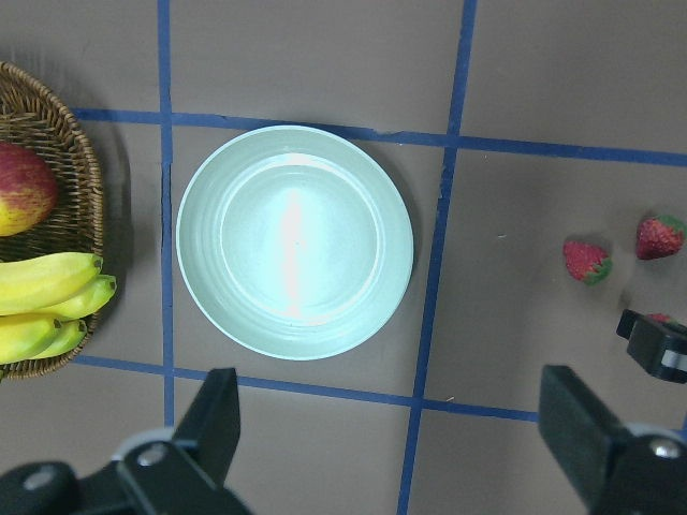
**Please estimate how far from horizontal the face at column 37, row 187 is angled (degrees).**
83 degrees

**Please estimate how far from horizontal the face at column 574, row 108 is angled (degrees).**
0 degrees

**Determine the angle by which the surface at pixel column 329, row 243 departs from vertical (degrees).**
89 degrees

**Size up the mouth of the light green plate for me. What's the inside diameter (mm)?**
188 millimeters

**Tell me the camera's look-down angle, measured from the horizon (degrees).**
73 degrees

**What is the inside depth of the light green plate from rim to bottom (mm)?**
18 millimeters

